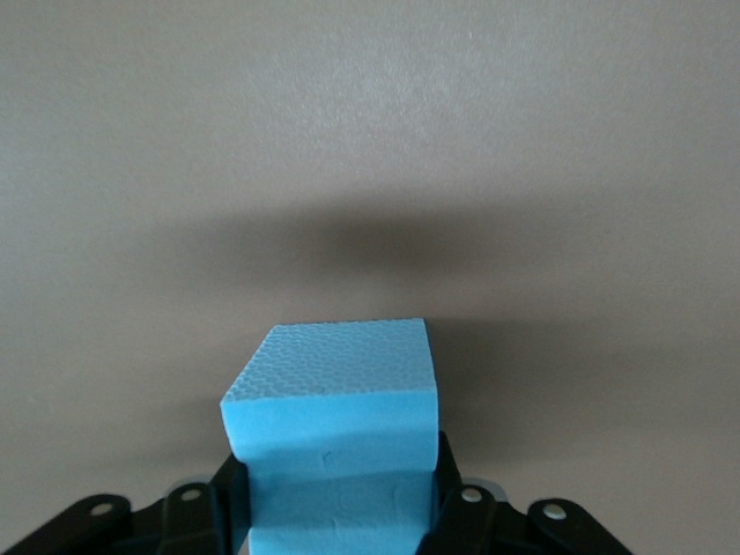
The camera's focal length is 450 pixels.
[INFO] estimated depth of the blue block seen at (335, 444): 5 inches.
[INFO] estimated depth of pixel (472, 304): 6 inches.
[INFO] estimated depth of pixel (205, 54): 6 inches.
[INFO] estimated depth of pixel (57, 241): 6 inches.
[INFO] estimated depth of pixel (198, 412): 7 inches.
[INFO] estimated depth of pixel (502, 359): 7 inches.
